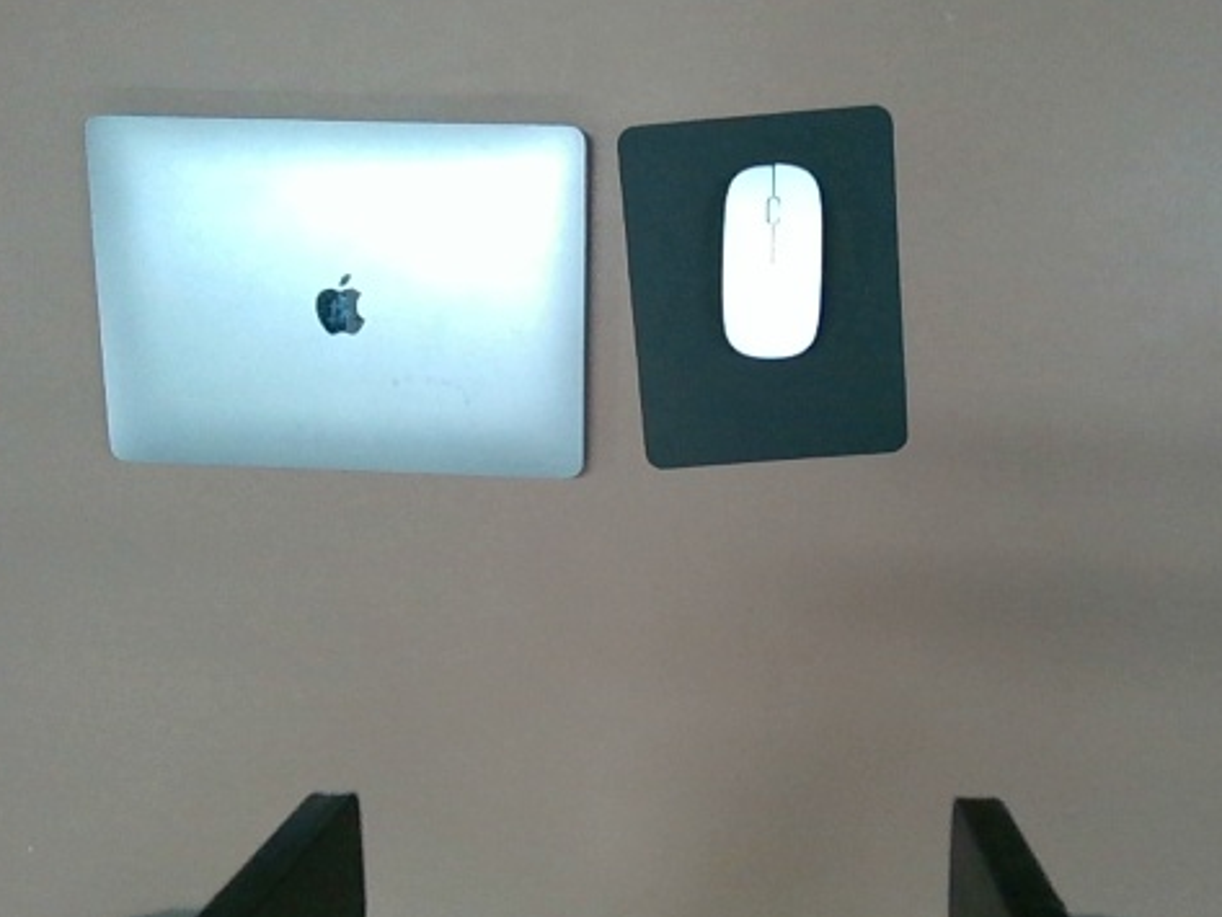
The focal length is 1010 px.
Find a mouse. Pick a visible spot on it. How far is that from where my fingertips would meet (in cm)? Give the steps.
Where the fingertips would meet: at (655, 849), depth ≈ 16.4 cm
Mouse: at (771, 215), depth ≈ 58.9 cm
Forward = object depth − fingertip depth = 58.9 − 16.4 = 42.5 cm
Right of the fingertips ≈ 4.1 cm
Down from the fingertips ≈ -21.2 cm
Total distance = √(forward² + right² + down²) = √(42.5² + 4.1² + (-21.2)²) = 47.7 cm
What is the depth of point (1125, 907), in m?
0.680
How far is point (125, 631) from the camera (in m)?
0.663
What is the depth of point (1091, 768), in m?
0.663
